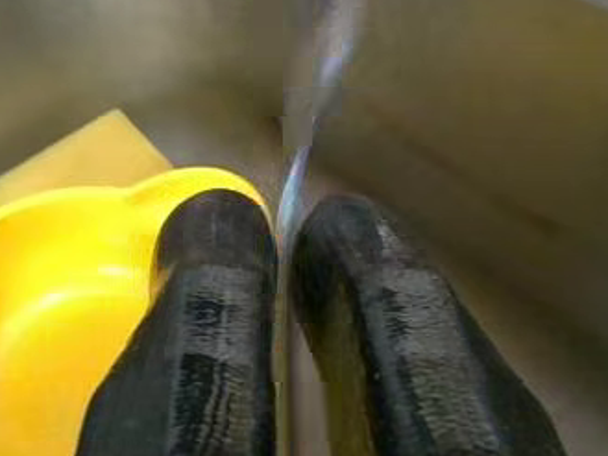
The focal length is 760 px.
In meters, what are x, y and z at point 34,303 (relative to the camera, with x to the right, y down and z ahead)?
(-0.090, 0.025, 0.243)

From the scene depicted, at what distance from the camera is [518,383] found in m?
0.07

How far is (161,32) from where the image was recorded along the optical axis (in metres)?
0.31

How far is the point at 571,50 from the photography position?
19.0cm

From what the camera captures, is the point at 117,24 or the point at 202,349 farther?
the point at 117,24

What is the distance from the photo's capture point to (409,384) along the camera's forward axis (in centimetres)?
6.5

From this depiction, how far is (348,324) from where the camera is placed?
7.6 centimetres

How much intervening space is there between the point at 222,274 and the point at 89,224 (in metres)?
0.18

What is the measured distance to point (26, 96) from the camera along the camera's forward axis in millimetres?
301

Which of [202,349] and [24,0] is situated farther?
[24,0]

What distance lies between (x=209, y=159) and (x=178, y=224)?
242mm

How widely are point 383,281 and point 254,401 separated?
0.78 inches

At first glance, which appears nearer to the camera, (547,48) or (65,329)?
(547,48)

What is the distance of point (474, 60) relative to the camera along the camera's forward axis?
216 mm

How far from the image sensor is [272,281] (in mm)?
82

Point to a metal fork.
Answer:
(307,128)

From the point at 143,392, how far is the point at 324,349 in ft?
0.09

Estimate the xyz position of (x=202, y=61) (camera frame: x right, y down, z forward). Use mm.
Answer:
(-45, -73, 317)
